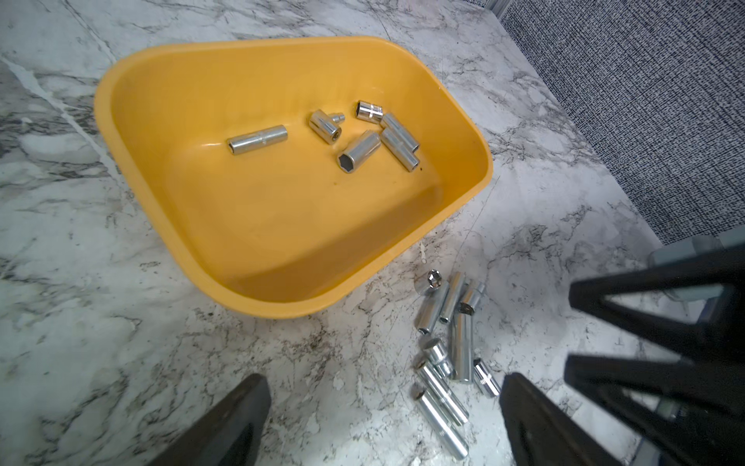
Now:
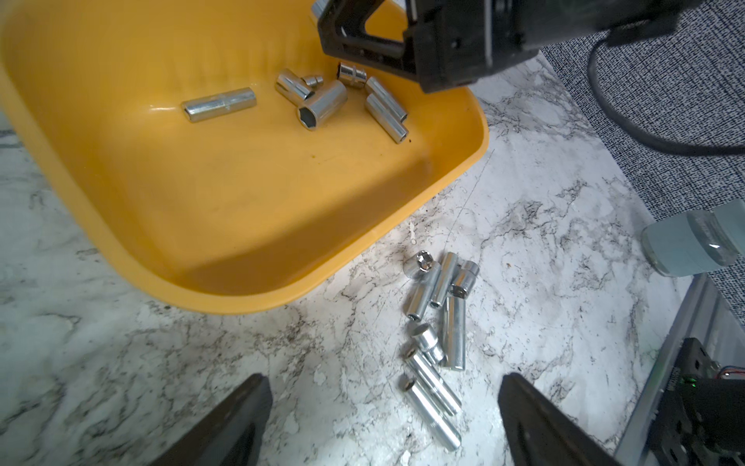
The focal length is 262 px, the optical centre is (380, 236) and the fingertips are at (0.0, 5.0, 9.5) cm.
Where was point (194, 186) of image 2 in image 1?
[235, 209]
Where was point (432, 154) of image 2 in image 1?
[441, 182]
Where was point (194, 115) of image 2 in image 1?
[237, 148]
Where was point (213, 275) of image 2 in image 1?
[251, 286]
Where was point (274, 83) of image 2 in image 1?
[305, 120]
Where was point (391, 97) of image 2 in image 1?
[404, 130]
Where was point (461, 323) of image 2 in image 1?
[468, 338]
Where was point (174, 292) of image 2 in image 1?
[226, 295]
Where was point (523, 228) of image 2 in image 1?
[528, 250]
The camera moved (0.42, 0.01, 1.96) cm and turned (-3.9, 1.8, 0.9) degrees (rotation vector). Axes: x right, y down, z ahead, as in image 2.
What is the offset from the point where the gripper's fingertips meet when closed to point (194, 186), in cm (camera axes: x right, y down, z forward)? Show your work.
Same point in image 1: (235, 209)
Lens distortion: small
With the camera's turn undone = (235, 209) rotated by (3.9, -1.8, -0.9) degrees = (222, 193)
Disparity in x = 222 - 194 = 28 px
Pixels from centre = 222 - 380 = -158 px
Depth = (focal length * move right - pixels from centre * move ahead) / disparity = (262 * 0.42 - (-158) * 1.96) / 28 = (110.04 - (-309.68)) / 28 = 419.72 / 28 = 15.0 cm
Right of the camera: about -10.7 cm
Down from the camera: about -2.7 cm
From the fingertips = (right, down, depth) - fingertips = (-10.7, -2.7, 15.0) - (0.0, 5.0, 9.5) = (-10.7, -7.7, 5.5) cm
Between the fingers? no
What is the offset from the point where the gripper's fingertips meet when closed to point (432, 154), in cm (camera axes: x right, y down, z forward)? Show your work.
Same point in image 1: (441, 182)
Lens distortion: small
With the camera's turn undone = (441, 182) rotated by (3.9, -1.8, -0.9) degrees = (432, 163)
Disparity in y = 163 - 154 = 9 px, too small to triangulate
Depth by eye: about 24.7 cm
Right of the camera: about 4.9 cm
Down from the camera: about -7.2 cm
From the fingertips = (right, down, depth) - fingertips = (4.9, -7.2, 24.7) - (0.0, 5.0, 9.5) = (4.9, -12.2, 15.2) cm
Between the fingers? no
